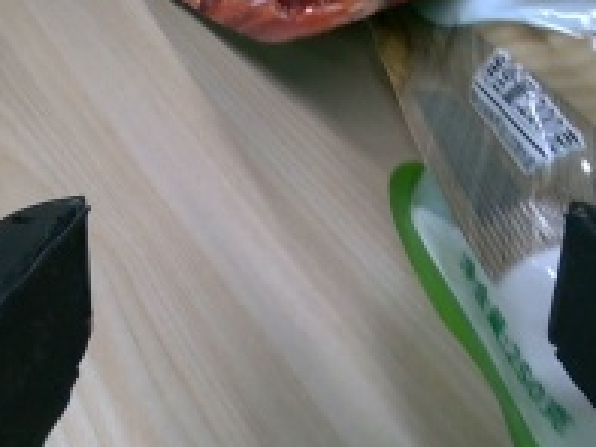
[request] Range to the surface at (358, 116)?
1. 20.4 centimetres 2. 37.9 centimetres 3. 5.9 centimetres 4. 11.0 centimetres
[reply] 1
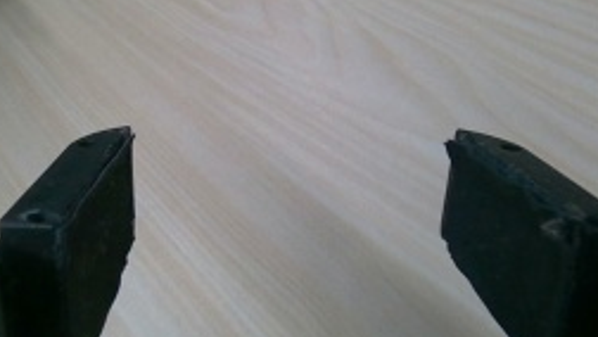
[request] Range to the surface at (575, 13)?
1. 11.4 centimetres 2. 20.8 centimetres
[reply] 2
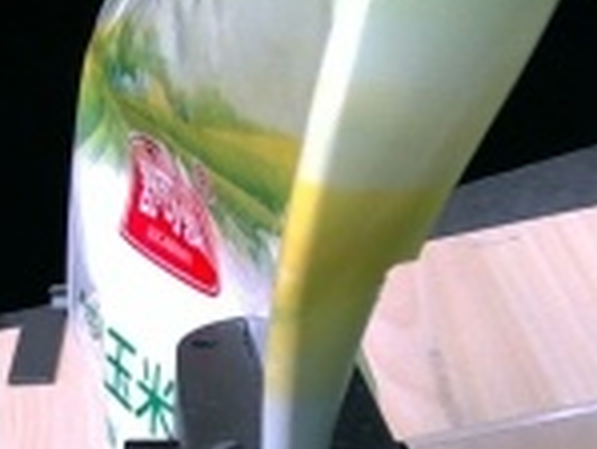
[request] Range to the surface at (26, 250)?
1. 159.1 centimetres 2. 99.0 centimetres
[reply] 2
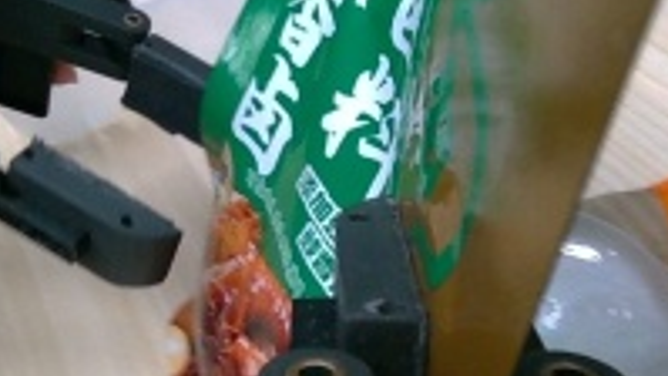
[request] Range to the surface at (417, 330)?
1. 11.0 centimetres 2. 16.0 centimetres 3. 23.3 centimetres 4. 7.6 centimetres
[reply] 4
